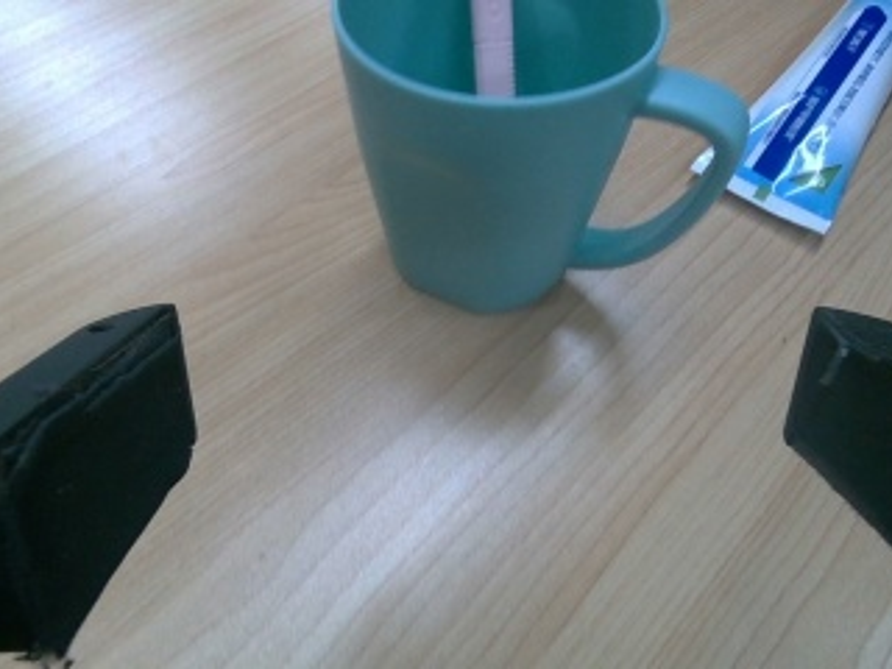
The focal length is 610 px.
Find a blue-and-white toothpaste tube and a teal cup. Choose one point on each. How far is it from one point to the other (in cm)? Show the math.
Blue-and-white toothpaste tube: pixel (815, 115), depth ≈ 25.5 cm
Teal cup: pixel (486, 165), depth ≈ 15.5 cm
Gap across the image ≈ 15.4 cm
Depth gap = 25.5 − 15.5 = 10.0 cm
Distance = √(gap across the image² + depth gap²) = √(15.4² + 10.0²) = 18.4 cm
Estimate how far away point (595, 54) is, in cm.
19.2
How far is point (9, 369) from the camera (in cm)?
21.4
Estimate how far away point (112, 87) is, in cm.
29.3
